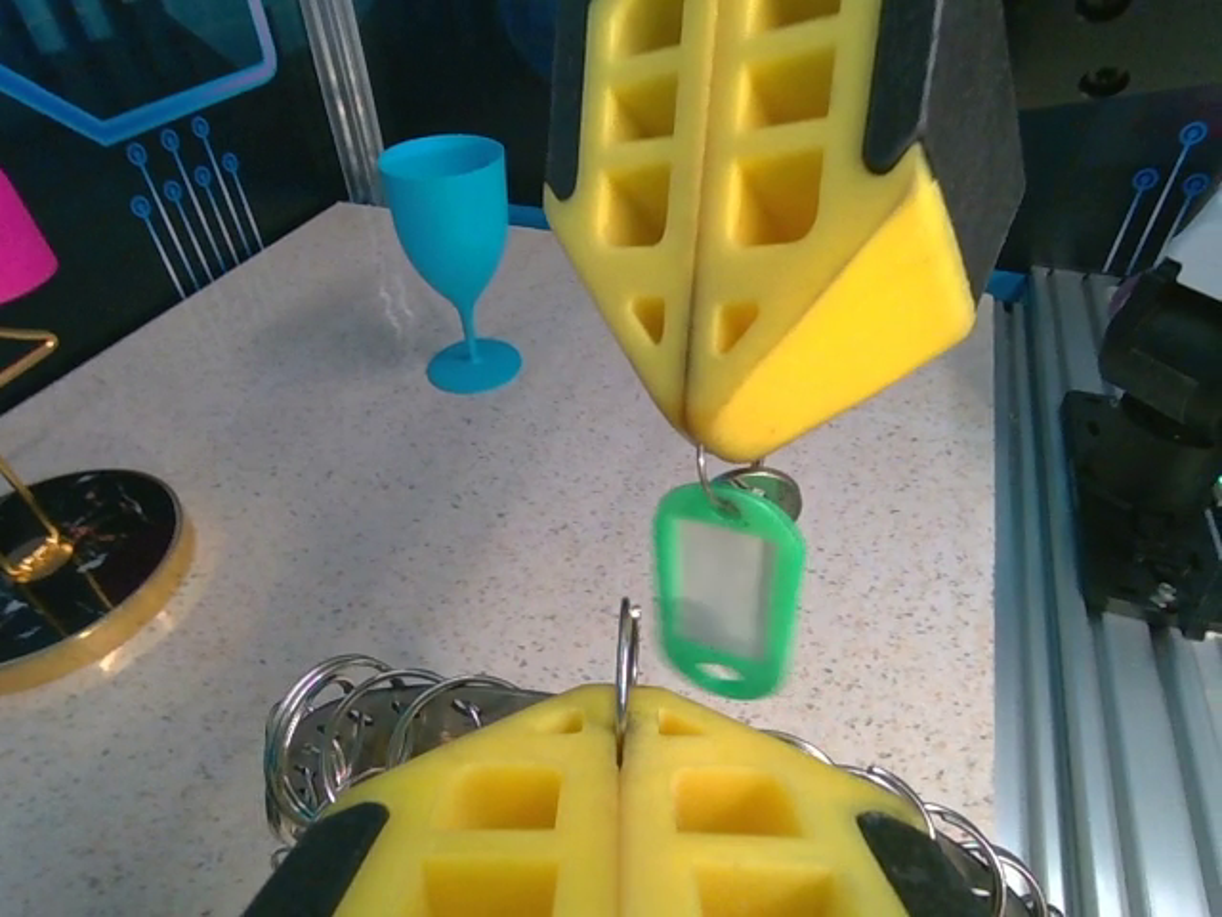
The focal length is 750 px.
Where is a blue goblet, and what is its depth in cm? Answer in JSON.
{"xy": [443, 182], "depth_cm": 45.2}
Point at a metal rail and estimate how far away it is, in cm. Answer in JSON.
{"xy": [1110, 705], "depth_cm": 35.7}
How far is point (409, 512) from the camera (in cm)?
47.1
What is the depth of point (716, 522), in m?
0.103
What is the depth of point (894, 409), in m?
0.533
